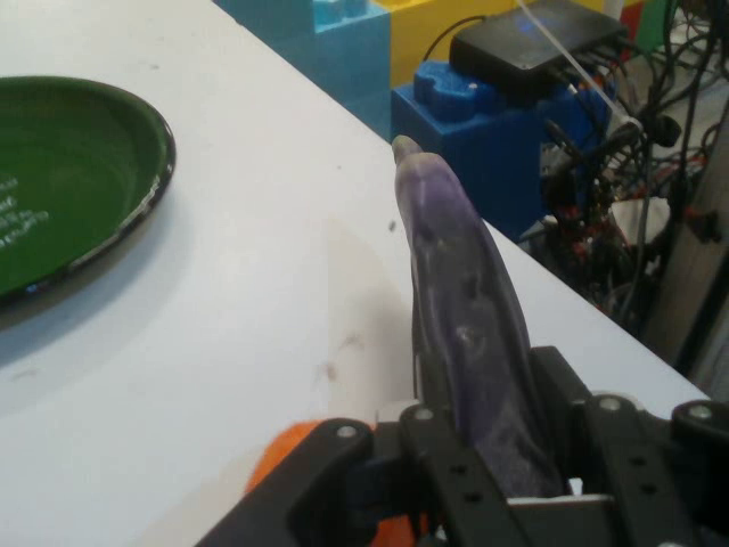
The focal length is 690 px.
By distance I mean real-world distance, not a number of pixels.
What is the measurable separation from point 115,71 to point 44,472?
1.114 feet

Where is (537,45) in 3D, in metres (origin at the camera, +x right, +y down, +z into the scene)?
(0.231, -0.308, 0.938)

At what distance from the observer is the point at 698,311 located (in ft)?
1.812

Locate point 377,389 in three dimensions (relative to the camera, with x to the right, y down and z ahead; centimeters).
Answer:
(0.5, 5.0, 29.7)

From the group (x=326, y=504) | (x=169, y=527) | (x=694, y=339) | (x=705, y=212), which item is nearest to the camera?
(x=326, y=504)

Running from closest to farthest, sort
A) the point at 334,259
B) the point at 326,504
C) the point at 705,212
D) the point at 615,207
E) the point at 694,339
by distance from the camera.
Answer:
the point at 326,504
the point at 334,259
the point at 705,212
the point at 694,339
the point at 615,207

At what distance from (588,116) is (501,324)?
81.7 cm

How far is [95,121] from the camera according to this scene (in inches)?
16.87

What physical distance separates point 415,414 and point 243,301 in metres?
0.211

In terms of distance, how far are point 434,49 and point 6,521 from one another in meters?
1.202

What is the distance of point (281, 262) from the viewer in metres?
0.357

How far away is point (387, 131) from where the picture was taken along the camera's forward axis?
135.8 cm

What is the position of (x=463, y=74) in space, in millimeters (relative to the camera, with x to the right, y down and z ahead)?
(135, -276, 964)

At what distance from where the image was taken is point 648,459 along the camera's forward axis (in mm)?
112

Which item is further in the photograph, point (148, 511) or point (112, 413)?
point (112, 413)

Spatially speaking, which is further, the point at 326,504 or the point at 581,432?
the point at 581,432

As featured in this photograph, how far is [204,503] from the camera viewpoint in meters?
0.257

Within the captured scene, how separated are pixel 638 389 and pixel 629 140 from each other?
36.0 centimetres

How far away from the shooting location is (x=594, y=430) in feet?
0.414

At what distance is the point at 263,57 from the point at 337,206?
0.197 m

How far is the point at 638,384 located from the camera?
0.298 meters

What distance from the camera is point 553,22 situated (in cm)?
98.9

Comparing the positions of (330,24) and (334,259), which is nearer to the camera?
(334,259)
